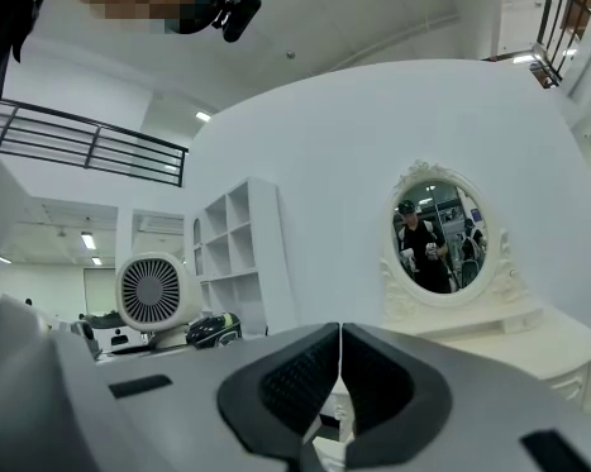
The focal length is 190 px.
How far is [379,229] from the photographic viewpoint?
918mm

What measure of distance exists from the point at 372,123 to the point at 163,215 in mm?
3303

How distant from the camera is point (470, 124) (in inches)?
23.51

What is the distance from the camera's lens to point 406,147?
82.3 centimetres

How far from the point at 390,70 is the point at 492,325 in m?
1.56

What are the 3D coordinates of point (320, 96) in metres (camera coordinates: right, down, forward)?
(0.149, -1.065, 1.264)

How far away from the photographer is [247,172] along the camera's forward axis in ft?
5.86

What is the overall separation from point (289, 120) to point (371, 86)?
2.381ft

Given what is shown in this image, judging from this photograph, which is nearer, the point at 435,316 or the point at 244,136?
the point at 435,316

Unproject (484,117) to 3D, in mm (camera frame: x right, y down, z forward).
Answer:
(876, -595, 545)

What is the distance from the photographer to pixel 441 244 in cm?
71.7

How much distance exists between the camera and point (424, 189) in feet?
2.51

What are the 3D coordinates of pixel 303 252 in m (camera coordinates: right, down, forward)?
(0.048, 0.108, 1.263)

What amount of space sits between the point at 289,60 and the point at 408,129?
4.39 meters

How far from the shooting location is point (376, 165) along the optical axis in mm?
941

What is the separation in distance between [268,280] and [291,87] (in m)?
1.66

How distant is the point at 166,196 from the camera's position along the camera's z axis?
9.885 ft

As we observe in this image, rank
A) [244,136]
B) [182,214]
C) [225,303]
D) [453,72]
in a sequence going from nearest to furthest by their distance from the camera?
[453,72] < [225,303] < [244,136] < [182,214]

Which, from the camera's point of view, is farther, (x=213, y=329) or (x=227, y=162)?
(x=227, y=162)

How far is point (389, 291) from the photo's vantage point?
2.749ft

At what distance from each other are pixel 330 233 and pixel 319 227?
95 millimetres

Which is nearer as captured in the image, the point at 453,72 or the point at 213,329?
the point at 453,72

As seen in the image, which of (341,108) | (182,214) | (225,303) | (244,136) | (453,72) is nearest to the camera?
(453,72)
